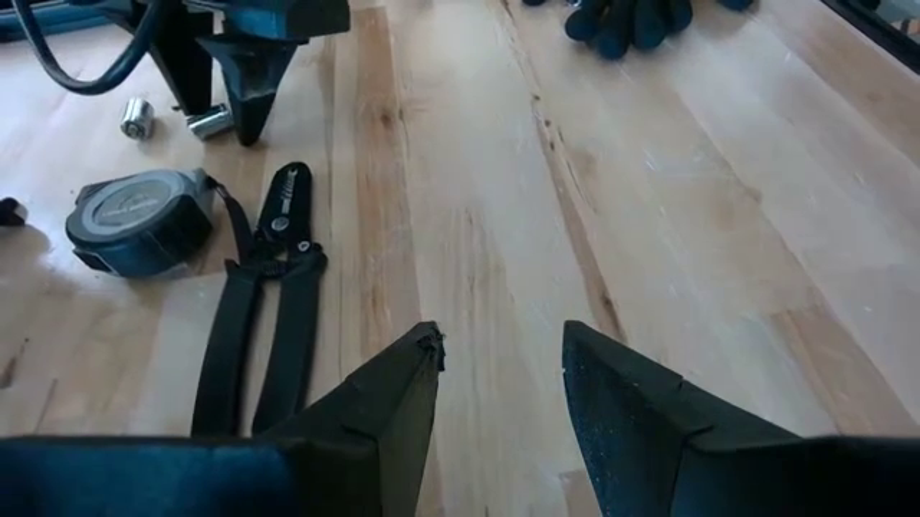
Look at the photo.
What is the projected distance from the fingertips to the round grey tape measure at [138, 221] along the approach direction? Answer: 12.2 centimetres
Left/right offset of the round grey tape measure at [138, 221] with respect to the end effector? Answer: Left: 16.9 centimetres
